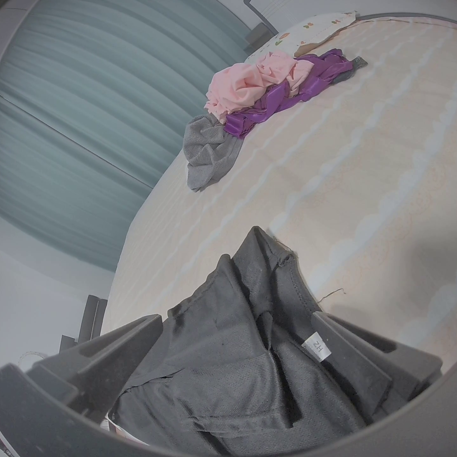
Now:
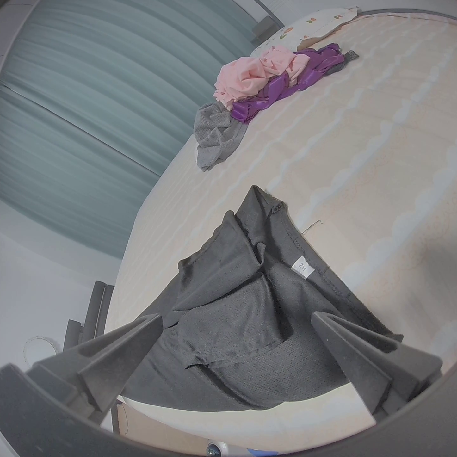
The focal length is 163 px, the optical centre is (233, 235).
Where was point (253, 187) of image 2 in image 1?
[254, 229]
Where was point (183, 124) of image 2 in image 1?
[175, 134]
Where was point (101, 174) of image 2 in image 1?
[92, 186]
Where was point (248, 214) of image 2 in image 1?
[249, 267]
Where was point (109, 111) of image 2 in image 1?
[100, 122]
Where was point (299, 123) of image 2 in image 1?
[305, 143]
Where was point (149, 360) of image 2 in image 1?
[144, 403]
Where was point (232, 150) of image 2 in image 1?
[226, 170]
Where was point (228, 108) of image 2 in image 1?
[221, 121]
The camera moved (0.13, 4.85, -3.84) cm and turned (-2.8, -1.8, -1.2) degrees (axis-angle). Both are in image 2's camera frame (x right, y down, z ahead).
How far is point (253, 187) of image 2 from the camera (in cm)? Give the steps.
Match in image 1: (254, 229)
Lens distortion: small
With the camera's turn undone = (254, 229) rotated by (2.8, 1.8, 1.2) degrees = (260, 221)
Disparity in y = 221 - 187 = 34 px
Pixels from centre = 221 - 235 = -14 px
Depth = (focal length * move down - pixels from centre * move ahead) / disparity = (163 * 4.85 - (-14) * (-3.84)) / 34 = (790.55 - 53.76) / 34 = 736.79 / 34 = 21.7 cm
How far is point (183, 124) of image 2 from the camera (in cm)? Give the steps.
Match in image 1: (175, 134)
Lens distortion: too large to triangulate
Depth: about 128.5 cm
